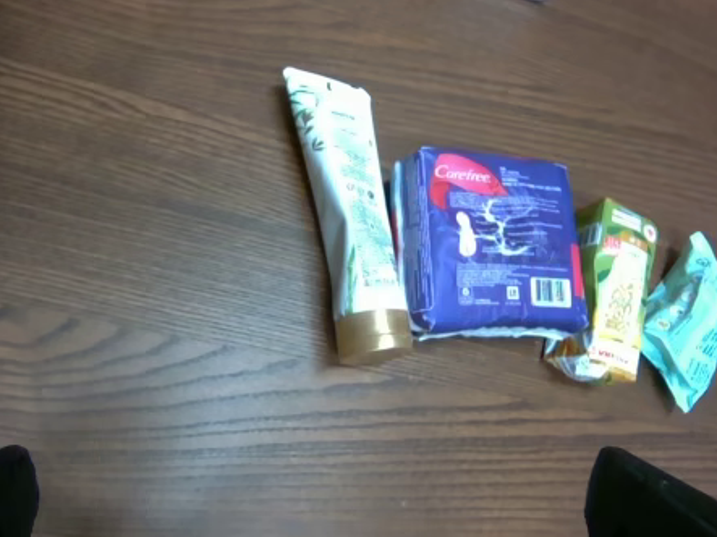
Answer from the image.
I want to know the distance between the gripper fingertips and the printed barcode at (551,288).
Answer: 30.7 cm.
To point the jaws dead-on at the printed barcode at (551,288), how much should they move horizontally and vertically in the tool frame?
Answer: Right 16.6 cm, down 8.1 cm.
